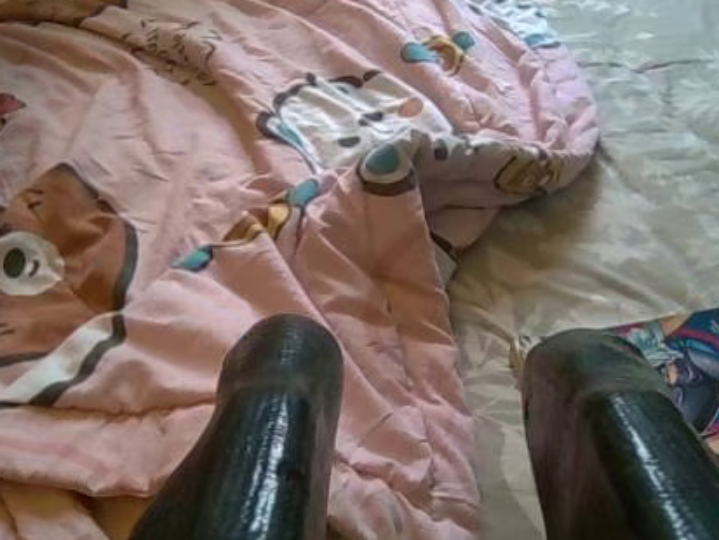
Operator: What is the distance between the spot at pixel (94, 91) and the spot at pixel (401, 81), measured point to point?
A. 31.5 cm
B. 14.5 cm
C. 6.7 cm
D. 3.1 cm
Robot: A.
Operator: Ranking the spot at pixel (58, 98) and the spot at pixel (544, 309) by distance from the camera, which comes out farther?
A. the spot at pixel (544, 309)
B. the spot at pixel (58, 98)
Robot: B.
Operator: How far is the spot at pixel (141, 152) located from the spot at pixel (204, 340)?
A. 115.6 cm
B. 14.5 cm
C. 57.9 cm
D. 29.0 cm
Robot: D.
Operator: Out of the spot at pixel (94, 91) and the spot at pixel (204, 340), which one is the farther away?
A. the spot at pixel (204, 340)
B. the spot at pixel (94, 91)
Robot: B.
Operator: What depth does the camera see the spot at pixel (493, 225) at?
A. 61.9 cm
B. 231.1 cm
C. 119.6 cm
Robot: A.
